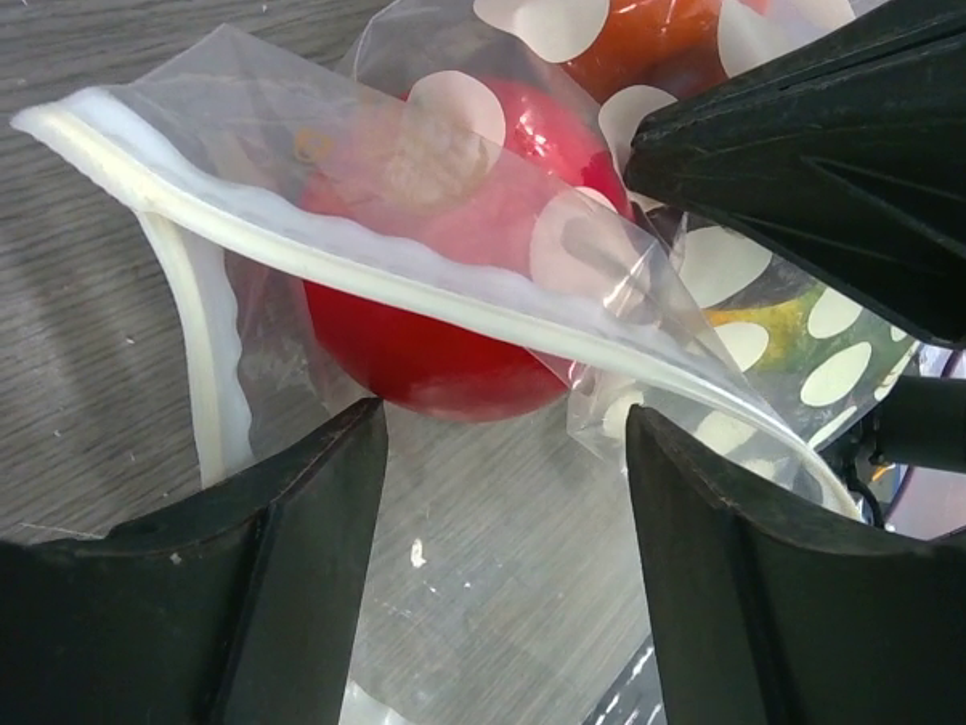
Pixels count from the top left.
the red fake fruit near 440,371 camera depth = 12 cm
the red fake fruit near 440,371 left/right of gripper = left
